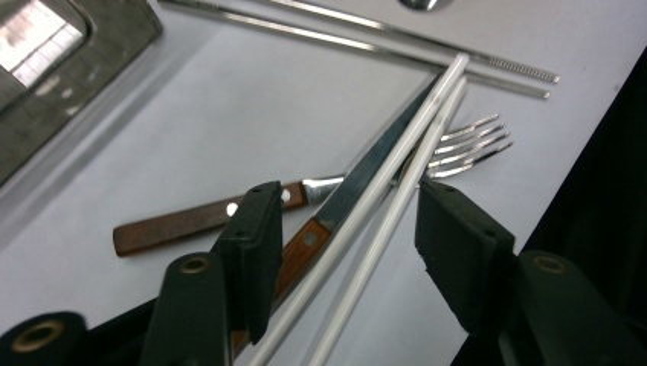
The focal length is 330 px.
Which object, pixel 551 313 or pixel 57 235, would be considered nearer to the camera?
pixel 551 313

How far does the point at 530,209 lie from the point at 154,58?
0.230 metres

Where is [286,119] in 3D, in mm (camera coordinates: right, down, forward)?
(-21, -36, 187)

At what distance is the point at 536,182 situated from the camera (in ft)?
0.581

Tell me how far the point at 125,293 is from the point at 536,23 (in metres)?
0.278

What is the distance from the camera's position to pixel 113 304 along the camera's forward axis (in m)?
0.162

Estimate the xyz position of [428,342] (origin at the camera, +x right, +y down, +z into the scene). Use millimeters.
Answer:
(50, 76, 157)

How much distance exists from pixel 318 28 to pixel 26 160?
0.180m

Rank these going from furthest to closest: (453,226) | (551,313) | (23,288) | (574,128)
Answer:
(574,128) > (23,288) > (453,226) > (551,313)

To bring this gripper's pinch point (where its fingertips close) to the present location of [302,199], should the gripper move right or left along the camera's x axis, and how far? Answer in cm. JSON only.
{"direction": "left", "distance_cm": 2.0}

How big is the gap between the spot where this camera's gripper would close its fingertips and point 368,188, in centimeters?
6.4

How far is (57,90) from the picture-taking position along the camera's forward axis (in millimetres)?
167

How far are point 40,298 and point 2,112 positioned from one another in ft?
0.299

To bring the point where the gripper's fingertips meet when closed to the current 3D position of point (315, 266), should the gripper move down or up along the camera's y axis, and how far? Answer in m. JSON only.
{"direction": "down", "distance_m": 0.034}

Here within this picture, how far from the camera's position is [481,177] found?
7.00 inches

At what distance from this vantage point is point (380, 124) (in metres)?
0.186

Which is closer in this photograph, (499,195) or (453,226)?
(453,226)

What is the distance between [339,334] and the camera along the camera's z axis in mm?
158

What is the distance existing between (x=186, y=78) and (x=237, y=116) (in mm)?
40

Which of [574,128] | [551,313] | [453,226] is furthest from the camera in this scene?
[574,128]

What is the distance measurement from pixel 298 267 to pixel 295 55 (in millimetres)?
123

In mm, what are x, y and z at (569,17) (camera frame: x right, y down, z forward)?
(152, -102, 202)

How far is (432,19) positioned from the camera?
0.203m

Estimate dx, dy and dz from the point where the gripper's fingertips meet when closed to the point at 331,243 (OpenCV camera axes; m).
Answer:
(-0.005, 0.023, 0.055)

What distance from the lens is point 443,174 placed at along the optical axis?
17.8cm

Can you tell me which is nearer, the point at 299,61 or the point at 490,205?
the point at 490,205

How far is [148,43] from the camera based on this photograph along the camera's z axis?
19.7cm
